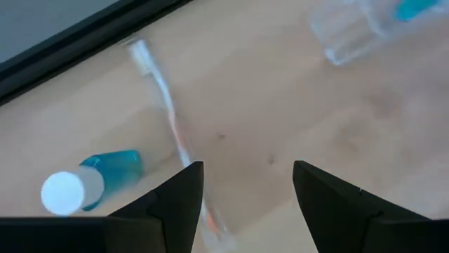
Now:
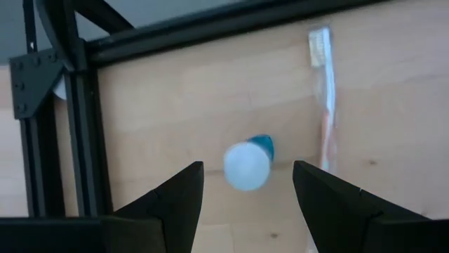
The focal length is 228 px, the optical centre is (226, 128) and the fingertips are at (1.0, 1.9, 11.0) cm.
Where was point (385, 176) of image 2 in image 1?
[234, 142]
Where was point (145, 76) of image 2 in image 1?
out of view
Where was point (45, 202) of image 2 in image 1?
out of view
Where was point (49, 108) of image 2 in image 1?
out of view
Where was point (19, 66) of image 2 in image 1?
out of view
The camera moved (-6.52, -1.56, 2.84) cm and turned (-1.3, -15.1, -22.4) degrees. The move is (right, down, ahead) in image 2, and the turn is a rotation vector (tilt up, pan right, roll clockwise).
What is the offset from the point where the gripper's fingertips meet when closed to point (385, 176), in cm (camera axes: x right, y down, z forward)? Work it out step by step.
Same point in image 1: (234, 142)
Lens distortion: small
With the camera's turn undone = (234, 142) rotated by (1.3, 15.1, 22.4) degrees = (289, 151)
Shift in x = 289 − 385 = -96 px
Pixels from centre = 289 − 226 = 63 px
Depth = (focal length × move right − pixels from centre × move ahead) / shift = (228 × (-6.52) − 63 × 2.84) / (-96) = (-1486.56 − 178.92) / (-96) = -1665.48 / (-96) = 17.3 cm
Right of the camera ≈ 12.2 cm
Down from the camera ≈ 3.7 cm
From the fingertips = (right, down, depth) − fingertips = (12.2, 3.7, 17.3) − (1.0, 1.9, 11.0) = (11.2, 1.8, 6.3) cm
Between the fingers? no
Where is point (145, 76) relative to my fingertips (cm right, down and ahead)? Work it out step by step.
Same point in image 1: out of view, so can't triangulate
Depth by eye ≈ 20.5 cm
Right of the camera = (x − centre x) × depth / focal length = (145 − 226) × 20.5 / 228 = -7.3 cm
Down from the camera = (y − centre y) × depth / focal length = (76 − 128) × 20.5 / 228 = -4.7 cm
From the fingertips = (right, down, depth) − fingertips = (-7.3, -4.7, 20.5) − (1.0, 1.9, 11.0) = (-8.3, -6.6, 9.5) cm
Between the fingers? no
